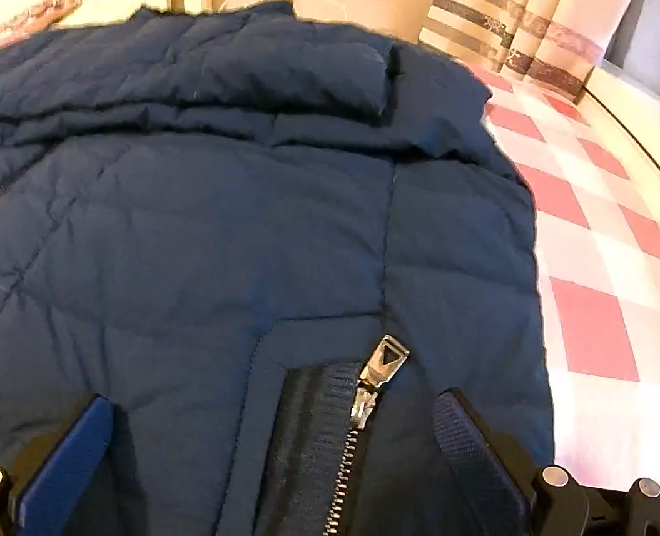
* **depth at the spot at (x=430, y=117):** 0.190 m
* **farther from camera (the spot at (x=159, y=246) vs the spot at (x=134, y=70)):** the spot at (x=134, y=70)
* **which nearer the spot at (x=388, y=274) vs the spot at (x=579, y=254):** the spot at (x=388, y=274)
* **camera-to-spot at (x=381, y=414) distance:** 0.106 m
* **real distance the spot at (x=430, y=117) to the spot at (x=381, y=414):** 0.153 m
* **the spot at (x=389, y=501) depth estimate:** 0.090 m
